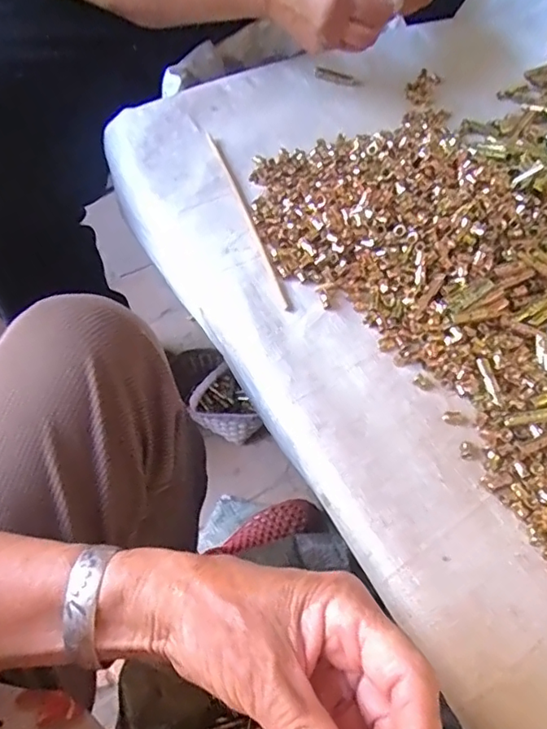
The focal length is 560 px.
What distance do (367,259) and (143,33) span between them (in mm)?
333

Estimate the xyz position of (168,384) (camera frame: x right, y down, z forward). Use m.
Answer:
(-0.075, 0.014, 0.398)

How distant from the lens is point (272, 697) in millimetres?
207

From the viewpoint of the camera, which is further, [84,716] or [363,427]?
[363,427]

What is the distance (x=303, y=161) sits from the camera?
0.527 meters

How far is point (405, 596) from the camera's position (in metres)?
0.343

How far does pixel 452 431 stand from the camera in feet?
1.313

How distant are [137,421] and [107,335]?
0.063m

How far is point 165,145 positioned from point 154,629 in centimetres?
44.5

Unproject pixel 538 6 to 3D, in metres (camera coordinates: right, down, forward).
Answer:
(0.325, -0.438, 0.685)

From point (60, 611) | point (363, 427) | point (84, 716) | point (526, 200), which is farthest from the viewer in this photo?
point (526, 200)

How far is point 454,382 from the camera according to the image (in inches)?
16.46

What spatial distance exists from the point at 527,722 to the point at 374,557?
0.115 meters

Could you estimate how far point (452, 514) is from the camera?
368 millimetres

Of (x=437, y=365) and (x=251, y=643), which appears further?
(x=437, y=365)

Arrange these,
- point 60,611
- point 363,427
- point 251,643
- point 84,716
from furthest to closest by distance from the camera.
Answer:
point 363,427
point 84,716
point 60,611
point 251,643

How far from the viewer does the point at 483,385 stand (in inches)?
16.25

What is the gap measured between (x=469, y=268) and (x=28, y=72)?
446mm

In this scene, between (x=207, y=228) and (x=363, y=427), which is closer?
(x=363, y=427)

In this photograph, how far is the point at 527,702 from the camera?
1.017ft

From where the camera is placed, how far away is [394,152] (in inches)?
19.65

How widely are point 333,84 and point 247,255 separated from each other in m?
0.263

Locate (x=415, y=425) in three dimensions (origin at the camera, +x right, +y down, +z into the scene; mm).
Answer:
(102, 44, 401)
